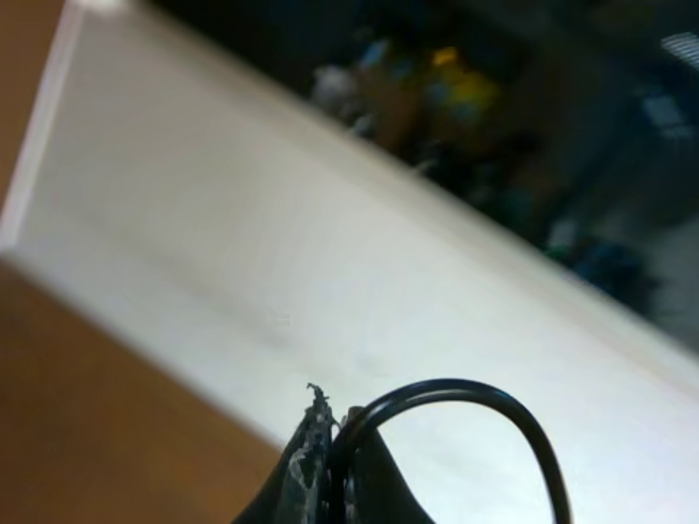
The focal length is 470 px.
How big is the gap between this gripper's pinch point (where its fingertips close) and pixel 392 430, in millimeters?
549

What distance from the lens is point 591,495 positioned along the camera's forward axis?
1.892 feet

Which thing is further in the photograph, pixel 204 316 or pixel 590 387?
pixel 204 316

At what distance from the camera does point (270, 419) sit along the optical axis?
64.0 centimetres

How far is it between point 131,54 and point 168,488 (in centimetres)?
50.5

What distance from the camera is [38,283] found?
0.67 m

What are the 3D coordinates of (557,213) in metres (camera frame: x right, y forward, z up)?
(0.564, 1.285, 0.133)

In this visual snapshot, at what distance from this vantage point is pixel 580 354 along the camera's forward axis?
0.54 metres

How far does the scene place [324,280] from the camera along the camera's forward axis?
58.3 cm

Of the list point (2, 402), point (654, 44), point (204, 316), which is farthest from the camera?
point (654, 44)

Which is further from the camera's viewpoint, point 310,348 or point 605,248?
point 605,248

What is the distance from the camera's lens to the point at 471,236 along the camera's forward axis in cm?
53.4

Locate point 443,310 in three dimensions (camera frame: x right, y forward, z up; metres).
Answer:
(0.111, 0.562, -0.058)

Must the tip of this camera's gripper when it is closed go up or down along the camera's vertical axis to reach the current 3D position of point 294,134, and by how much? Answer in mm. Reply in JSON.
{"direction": "up", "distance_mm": 182}

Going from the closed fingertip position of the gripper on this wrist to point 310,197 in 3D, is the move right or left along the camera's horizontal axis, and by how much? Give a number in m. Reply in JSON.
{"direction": "left", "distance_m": 0.045}

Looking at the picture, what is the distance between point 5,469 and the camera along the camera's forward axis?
0.43 m

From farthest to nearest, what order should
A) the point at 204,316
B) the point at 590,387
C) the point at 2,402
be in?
the point at 204,316 > the point at 590,387 > the point at 2,402

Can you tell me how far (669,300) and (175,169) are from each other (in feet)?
4.21

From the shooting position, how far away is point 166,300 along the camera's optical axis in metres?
0.63

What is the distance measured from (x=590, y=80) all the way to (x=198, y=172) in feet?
3.59

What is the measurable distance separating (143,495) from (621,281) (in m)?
1.26

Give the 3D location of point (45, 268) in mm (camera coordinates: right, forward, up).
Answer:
(-427, 658, -9)

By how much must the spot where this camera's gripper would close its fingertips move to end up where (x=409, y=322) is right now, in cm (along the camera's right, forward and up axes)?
(7.4, 47.8, -3.9)

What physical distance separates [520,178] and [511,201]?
0.218 ft

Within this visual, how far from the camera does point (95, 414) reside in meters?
0.53

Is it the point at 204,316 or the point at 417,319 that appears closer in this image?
the point at 417,319

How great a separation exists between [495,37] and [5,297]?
4.042ft
